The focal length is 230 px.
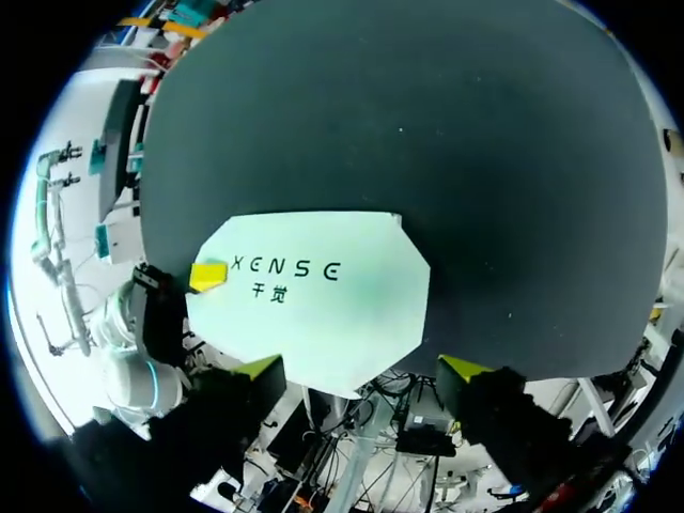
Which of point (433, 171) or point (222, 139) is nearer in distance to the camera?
point (433, 171)

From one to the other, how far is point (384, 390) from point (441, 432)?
1.264ft

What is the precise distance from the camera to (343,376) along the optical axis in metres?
0.156

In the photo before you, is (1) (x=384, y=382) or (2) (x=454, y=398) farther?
(1) (x=384, y=382)

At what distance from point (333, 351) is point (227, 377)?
0.101 metres

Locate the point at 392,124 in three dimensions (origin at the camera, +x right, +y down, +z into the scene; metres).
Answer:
(0.036, -0.152, 0.189)

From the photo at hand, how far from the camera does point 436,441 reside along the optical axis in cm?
74.2

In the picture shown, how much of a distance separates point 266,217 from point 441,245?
19.0cm

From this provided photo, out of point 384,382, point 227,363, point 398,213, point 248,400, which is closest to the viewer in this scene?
point 248,400

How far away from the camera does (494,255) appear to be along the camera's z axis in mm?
195

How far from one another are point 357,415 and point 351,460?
30.9cm

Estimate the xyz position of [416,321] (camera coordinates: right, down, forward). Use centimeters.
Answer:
(4.4, 3.5, 16.3)

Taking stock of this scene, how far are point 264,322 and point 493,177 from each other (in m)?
0.251

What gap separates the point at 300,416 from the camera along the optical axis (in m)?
1.287

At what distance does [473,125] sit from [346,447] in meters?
1.583

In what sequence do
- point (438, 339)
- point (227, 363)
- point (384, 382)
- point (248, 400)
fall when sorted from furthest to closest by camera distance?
point (227, 363)
point (384, 382)
point (438, 339)
point (248, 400)

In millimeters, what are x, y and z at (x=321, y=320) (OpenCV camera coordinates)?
(-28, 35, 169)

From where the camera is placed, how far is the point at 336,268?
0.182 m

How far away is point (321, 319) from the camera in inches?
6.67

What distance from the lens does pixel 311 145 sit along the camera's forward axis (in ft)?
0.722

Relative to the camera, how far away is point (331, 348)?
0.161 meters

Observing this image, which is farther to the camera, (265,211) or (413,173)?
(265,211)

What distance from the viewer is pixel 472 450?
1.232 metres
